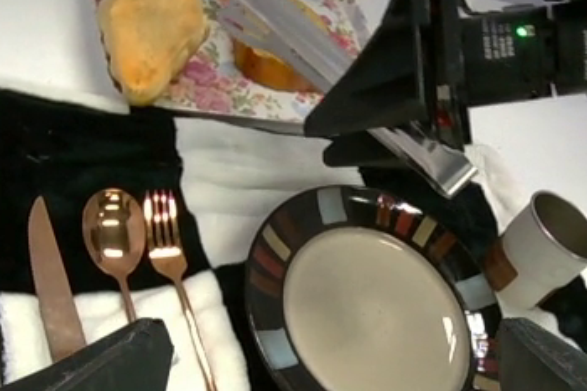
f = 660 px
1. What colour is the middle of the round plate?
The middle of the plate is cream or beige.
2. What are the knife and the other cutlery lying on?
A black and white cloth
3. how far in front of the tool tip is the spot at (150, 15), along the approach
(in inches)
14.4 inches.
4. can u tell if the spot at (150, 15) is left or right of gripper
Left.
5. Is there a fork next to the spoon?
Yes, there is.
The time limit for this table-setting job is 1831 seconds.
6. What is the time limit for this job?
1831 seconds
